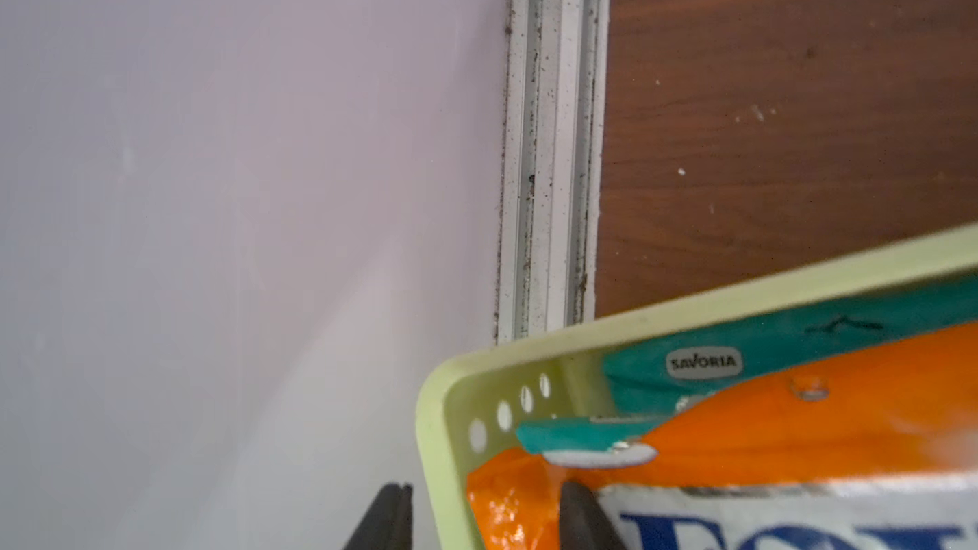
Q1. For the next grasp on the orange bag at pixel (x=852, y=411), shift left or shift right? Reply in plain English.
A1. Relative to the end effector, the orange bag at pixel (x=852, y=411) falls on the right.

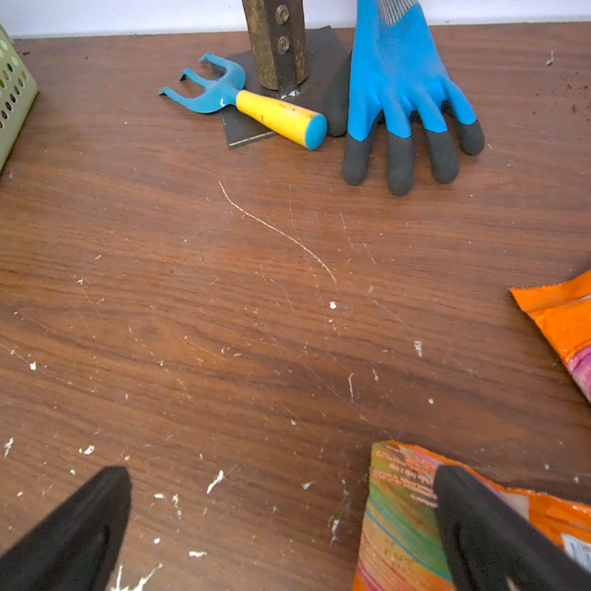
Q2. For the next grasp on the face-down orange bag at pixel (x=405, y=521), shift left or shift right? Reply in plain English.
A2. Relative to the end effector, the face-down orange bag at pixel (x=405, y=521) falls on the right.

